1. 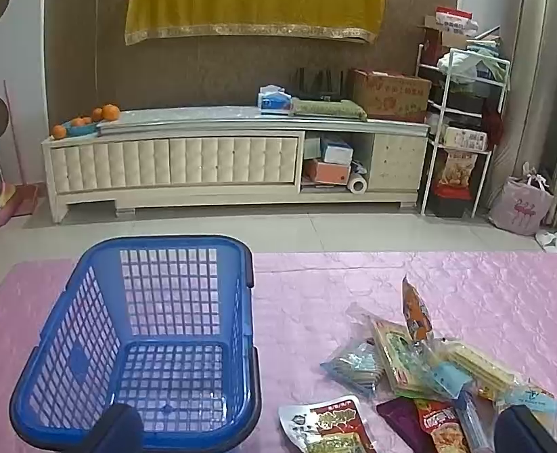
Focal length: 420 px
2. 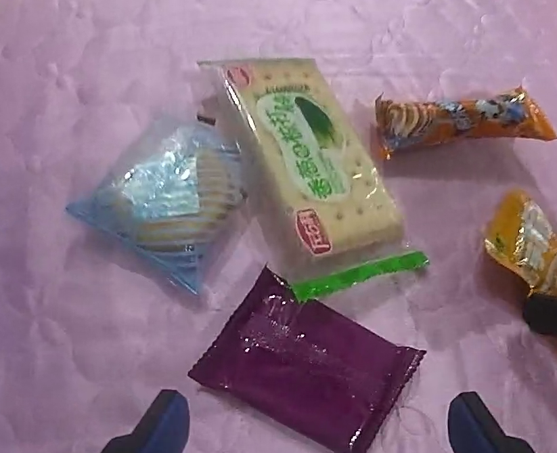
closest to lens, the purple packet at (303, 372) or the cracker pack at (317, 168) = purple packet
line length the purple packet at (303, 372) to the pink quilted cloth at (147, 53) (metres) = 0.2
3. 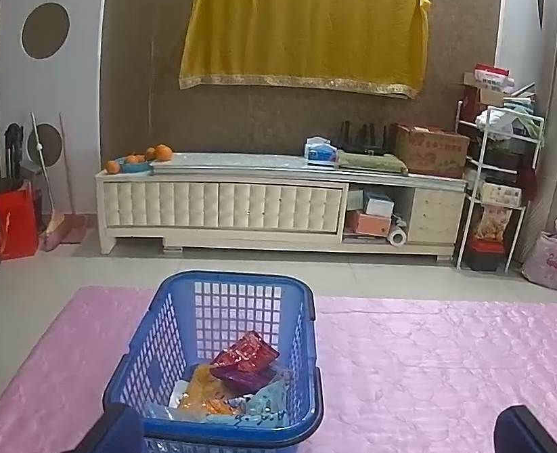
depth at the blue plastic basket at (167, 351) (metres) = 0.5
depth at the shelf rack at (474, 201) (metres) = 1.8
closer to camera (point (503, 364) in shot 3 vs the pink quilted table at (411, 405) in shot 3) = pink quilted table at (411, 405) in shot 3
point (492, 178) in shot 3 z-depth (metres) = 1.7
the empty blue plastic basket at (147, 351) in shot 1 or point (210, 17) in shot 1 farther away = point (210, 17) in shot 1
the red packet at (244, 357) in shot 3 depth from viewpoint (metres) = 0.5
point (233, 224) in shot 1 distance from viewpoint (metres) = 1.7
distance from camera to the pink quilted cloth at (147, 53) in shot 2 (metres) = 0.2
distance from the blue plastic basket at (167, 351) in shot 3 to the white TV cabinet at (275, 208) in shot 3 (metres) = 1.4
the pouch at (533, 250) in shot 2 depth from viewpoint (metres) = 0.2
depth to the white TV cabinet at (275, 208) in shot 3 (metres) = 1.8
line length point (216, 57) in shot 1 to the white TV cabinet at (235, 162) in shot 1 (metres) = 0.5
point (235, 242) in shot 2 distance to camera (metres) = 0.2
